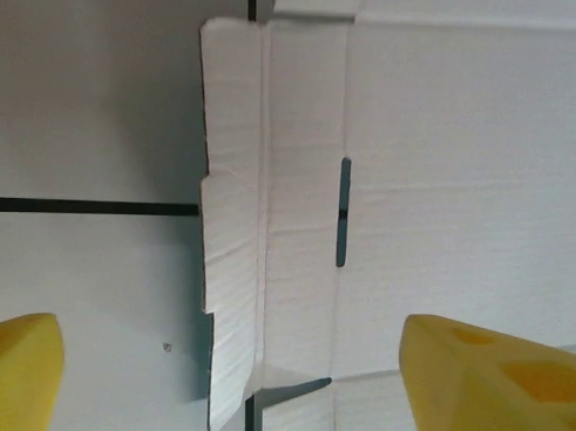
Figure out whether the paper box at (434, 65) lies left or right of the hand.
In the photo, the paper box is found to the right of the gripper.
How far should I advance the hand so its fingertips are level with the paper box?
The approach depth from the fingertips to the paper box is about 4 in.
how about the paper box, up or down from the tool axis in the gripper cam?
To be aimed dead at the paper box, I should move in my camera view up.
